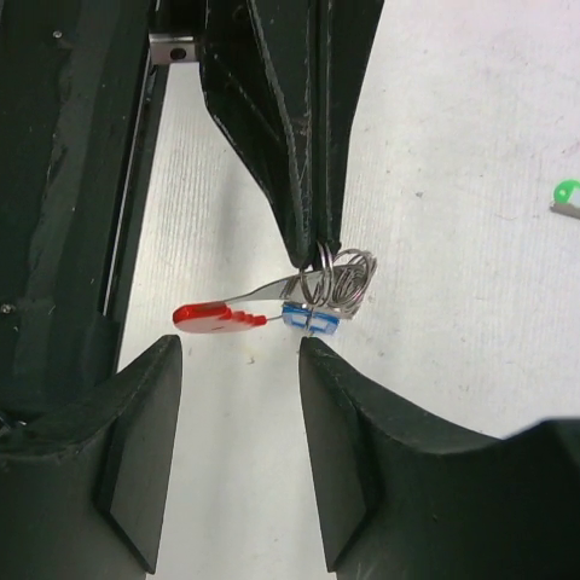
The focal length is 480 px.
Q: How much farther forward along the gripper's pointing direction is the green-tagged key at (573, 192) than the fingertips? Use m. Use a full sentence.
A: The approach-axis offset between the TCP and the green-tagged key at (573, 192) is 0.219 m.
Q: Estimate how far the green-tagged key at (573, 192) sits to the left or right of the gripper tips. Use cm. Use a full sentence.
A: The side-to-side move that centers the gripper on the green-tagged key at (573, 192) is 26.3 cm to the right.
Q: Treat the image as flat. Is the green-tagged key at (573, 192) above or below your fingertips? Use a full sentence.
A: In the image, the green-tagged key at (573, 192) is above the fingertips.
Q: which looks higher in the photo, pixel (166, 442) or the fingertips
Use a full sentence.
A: In the photo, the fingertips appear higher than pixel (166, 442).
